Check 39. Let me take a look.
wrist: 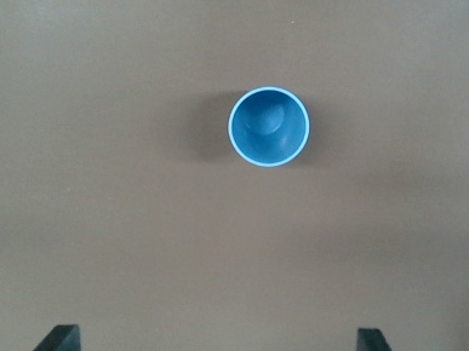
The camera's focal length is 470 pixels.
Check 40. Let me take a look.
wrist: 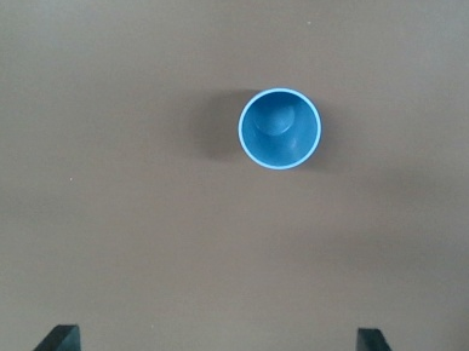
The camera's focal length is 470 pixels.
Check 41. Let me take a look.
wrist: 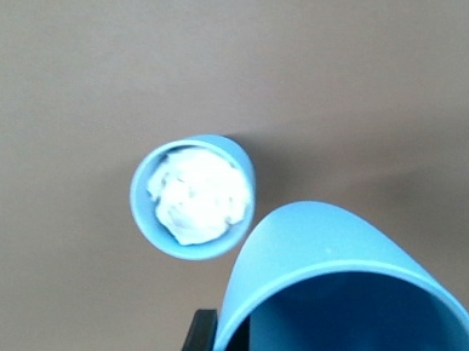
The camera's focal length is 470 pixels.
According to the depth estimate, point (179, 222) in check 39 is 59.5 centimeters from the camera.
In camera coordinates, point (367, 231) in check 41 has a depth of 16.6 centimeters.
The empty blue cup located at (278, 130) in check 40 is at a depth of 55.0 centimeters.
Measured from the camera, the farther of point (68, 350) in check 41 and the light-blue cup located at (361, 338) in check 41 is point (68, 350) in check 41.
